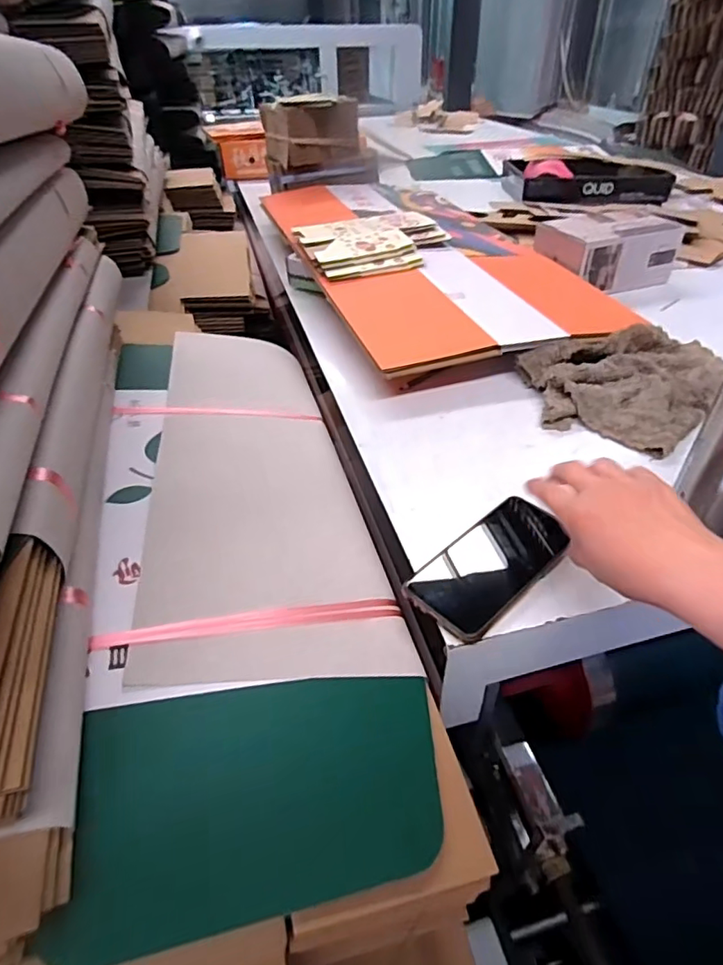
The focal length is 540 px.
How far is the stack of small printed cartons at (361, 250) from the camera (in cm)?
93.3
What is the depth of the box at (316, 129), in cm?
123.7
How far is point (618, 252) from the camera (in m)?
0.916
